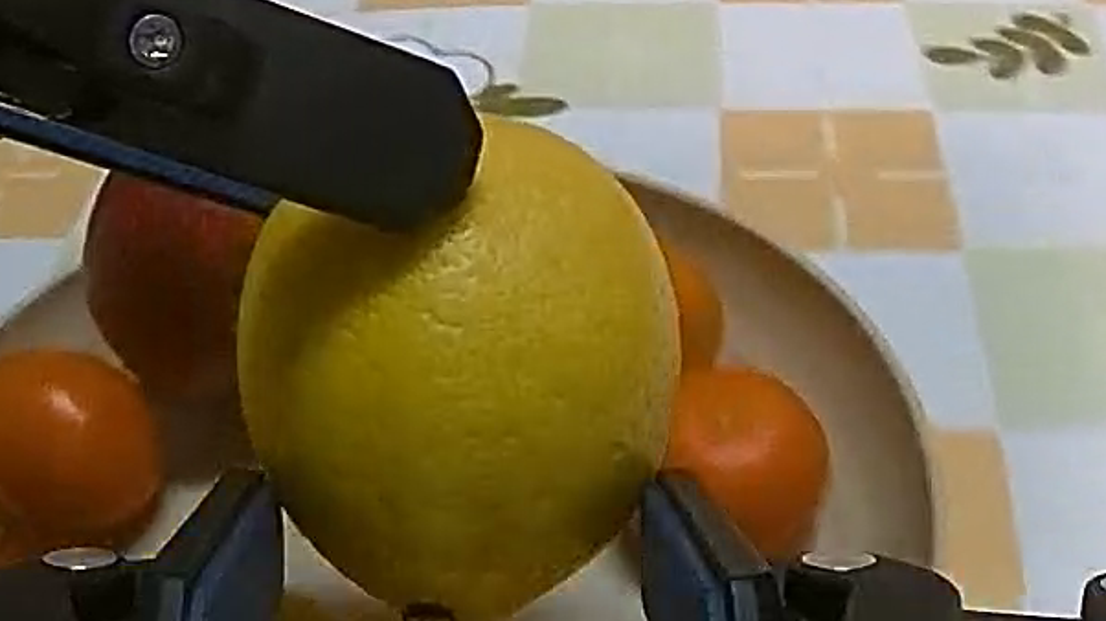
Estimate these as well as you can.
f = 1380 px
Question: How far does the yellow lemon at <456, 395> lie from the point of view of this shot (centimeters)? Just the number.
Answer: 13.3

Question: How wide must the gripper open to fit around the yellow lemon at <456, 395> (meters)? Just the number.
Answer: 0.047

